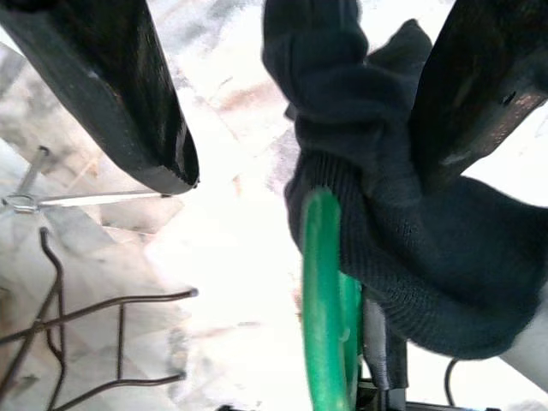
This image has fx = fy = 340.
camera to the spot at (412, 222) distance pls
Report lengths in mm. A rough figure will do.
Depth: 90 millimeters.
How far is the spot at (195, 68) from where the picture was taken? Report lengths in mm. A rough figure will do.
881 millimeters, roughly.
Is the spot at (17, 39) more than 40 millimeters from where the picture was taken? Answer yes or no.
yes
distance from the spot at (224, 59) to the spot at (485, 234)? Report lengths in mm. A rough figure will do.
Estimated: 864 millimeters.
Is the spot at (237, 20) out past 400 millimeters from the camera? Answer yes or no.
yes
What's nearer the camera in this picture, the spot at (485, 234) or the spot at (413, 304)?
The spot at (413, 304) is closer.
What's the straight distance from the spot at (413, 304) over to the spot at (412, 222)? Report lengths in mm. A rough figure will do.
23 millimeters or so.
